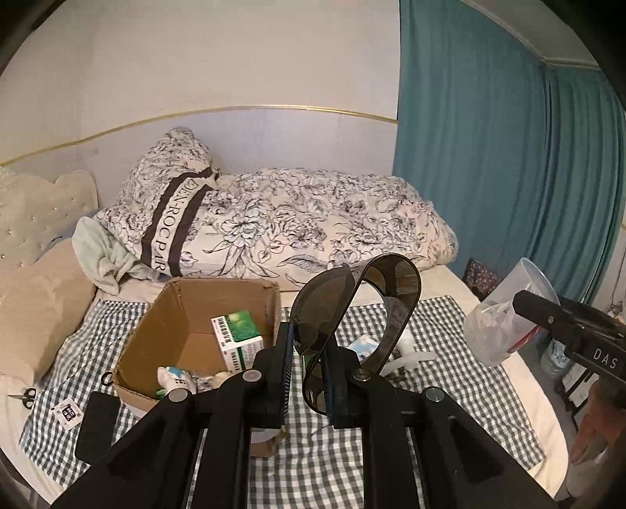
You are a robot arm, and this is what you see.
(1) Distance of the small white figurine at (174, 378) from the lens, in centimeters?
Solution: 32.2
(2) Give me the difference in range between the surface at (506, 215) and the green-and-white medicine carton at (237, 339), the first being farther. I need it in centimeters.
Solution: 103.3
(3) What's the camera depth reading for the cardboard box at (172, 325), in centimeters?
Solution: 42.3
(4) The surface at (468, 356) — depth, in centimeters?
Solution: 44.7
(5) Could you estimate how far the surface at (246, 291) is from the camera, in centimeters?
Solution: 45.4
